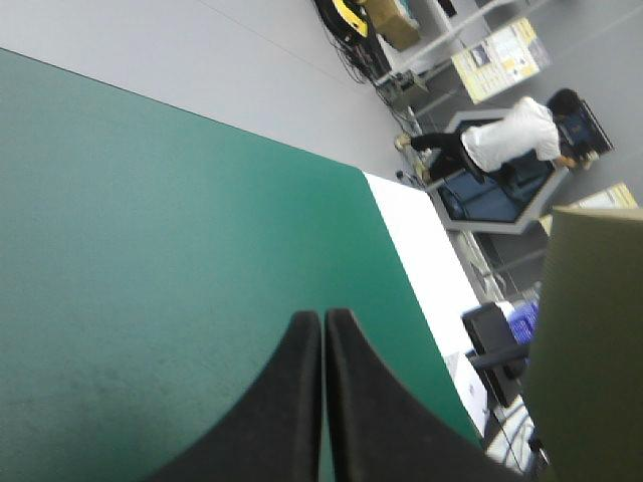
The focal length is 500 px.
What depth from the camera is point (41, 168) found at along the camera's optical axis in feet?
1.488

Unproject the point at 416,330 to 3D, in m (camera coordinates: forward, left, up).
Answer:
(0.900, -0.179, -0.208)

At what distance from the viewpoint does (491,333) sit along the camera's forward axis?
137.0 centimetres

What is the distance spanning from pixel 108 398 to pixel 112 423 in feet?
0.064

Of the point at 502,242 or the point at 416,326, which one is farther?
the point at 502,242

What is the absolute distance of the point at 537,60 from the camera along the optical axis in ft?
11.759

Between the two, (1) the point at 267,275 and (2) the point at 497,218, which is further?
(2) the point at 497,218

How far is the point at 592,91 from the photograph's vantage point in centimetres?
371.5

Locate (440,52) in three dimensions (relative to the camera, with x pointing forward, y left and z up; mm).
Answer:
(4174, -1027, 1368)

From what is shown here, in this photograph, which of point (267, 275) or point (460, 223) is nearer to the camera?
point (267, 275)

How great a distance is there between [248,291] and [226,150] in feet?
0.715

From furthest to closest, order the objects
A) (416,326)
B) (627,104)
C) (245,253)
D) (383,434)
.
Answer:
(627,104) > (416,326) > (245,253) > (383,434)

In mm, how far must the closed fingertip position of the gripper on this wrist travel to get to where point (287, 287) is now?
541

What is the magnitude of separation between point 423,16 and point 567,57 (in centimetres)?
118.4

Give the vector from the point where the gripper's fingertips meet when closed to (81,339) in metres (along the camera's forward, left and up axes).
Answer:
(0.283, 0.191, -0.068)

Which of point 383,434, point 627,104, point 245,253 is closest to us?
point 383,434

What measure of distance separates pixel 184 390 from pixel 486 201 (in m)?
3.810

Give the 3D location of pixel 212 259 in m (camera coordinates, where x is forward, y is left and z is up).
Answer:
(0.567, 0.120, -0.050)

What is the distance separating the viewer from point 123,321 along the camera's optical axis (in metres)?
0.440

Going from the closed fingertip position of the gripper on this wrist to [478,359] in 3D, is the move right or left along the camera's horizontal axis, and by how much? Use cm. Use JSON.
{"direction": "right", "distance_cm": 38.8}

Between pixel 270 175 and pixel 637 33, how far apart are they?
3860 mm

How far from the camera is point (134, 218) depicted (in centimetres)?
50.6

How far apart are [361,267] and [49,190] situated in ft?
1.711

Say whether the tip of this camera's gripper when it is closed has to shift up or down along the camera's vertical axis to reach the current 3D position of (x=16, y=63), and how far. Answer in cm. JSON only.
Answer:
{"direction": "up", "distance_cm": 18.1}

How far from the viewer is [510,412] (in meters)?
1.269

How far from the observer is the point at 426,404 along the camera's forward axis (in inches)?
31.63

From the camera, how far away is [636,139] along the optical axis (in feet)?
11.686
